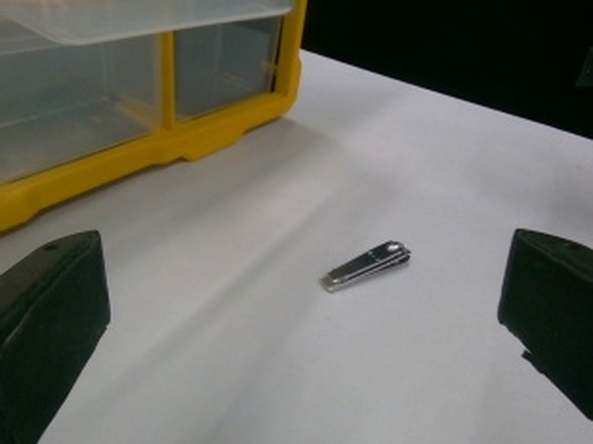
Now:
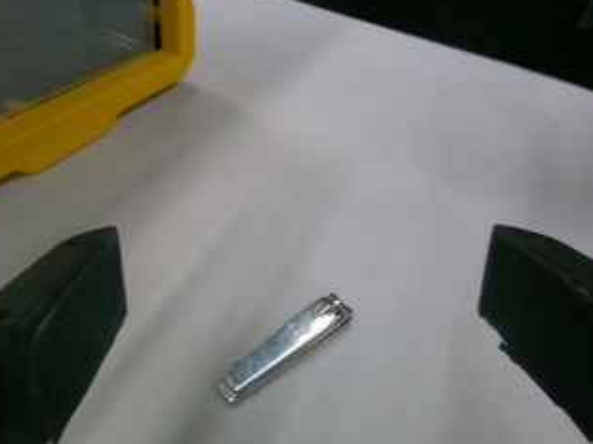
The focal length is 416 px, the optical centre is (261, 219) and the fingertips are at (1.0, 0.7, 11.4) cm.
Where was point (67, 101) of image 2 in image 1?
[215, 118]
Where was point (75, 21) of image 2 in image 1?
[214, 71]
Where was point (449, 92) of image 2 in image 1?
[490, 139]
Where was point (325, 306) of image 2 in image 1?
[393, 246]
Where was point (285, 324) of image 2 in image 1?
[366, 251]
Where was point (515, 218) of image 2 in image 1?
[539, 226]
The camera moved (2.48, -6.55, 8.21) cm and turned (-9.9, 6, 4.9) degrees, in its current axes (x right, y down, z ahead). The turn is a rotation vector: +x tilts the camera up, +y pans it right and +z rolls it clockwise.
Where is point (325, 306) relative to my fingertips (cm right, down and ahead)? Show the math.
Match in image 1: (393, 246)
Lens distortion: small
With the camera's turn undone = (393, 246) rotated by (9.9, -6, -4.9) degrees = (346, 165)
Parallax in y = 165 - 306 = -141 px
Pixels from centre = 165 - 219 = -54 px
Depth = (focal length * move down - pixels from centre * move ahead) / parallax = (416 * (-6.55) - (-54) * 8.21) / (-141) = (-2724.8 - (-443.34)) / (-141) = -2281.46 / (-141) = 16.2 cm
Right of the camera = (x - centre x) * depth / focal length = (325 - 261) * 16.2 / 416 = 2.5 cm
Down from the camera = (y - centre y) * depth / focal length = (306 - 219) * 16.2 / 416 = 3.4 cm
Offset = (right, down, depth) - fingertips = (2.5, 3.4, 16.2) - (1.0, 0.7, 11.4) = (1.5, 2.7, 4.8) cm
Would the fingertips close on that exact spot? no
